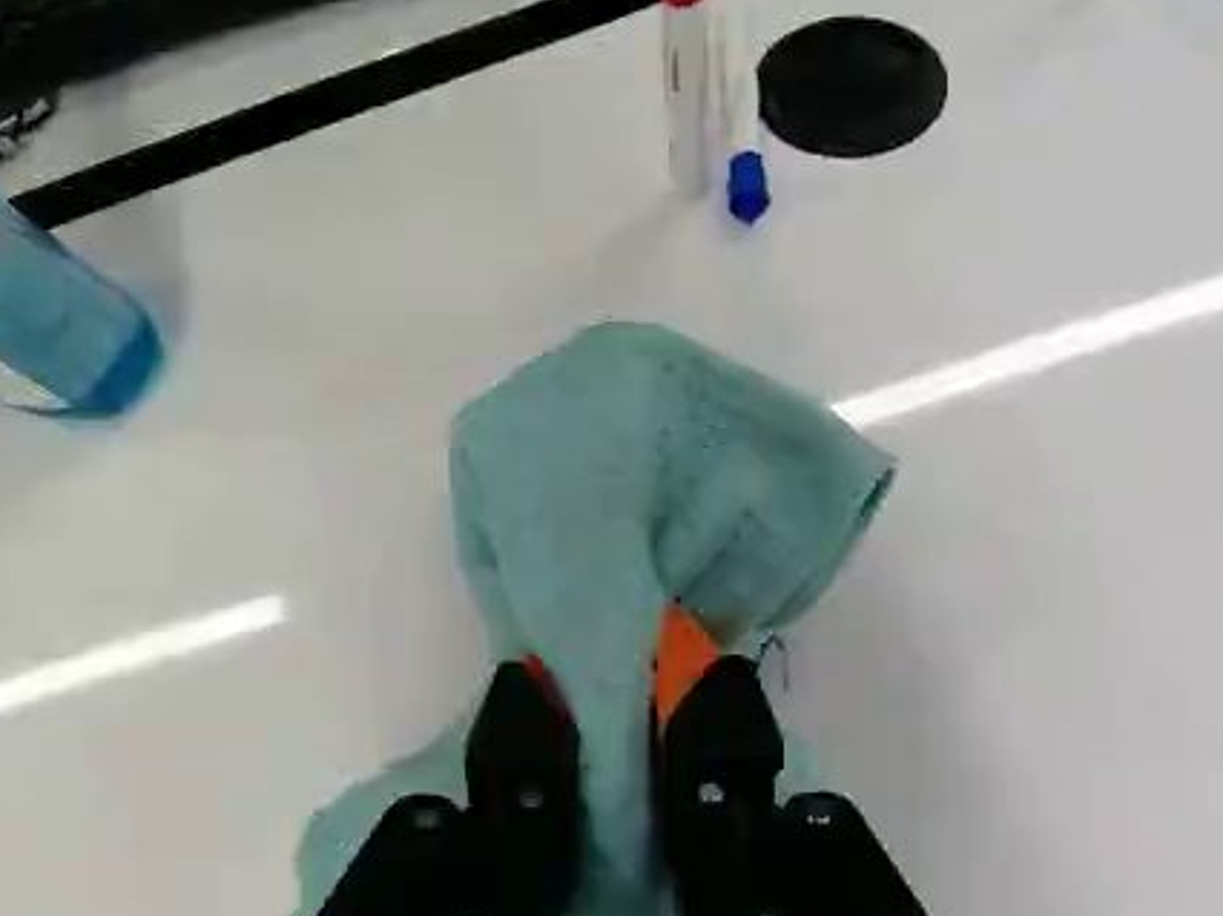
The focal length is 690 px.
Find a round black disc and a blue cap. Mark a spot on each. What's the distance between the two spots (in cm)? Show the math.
Round black disc: at (854, 84), depth ≈ 32.6 cm
Blue cap: at (750, 199), depth ≈ 30.2 cm
Offset across the image ≈ 8.6 cm
Depth offset = 32.6 - 30.2 = 2.4 cm
Total distance = √(offset across the image² + depth offset²) = √(8.6² + 2.4²) = 8.9 cm
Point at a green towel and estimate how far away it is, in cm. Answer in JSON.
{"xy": [635, 472], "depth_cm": 14.1}
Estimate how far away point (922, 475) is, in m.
0.26
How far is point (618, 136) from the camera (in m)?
0.34
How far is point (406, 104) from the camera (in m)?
0.36
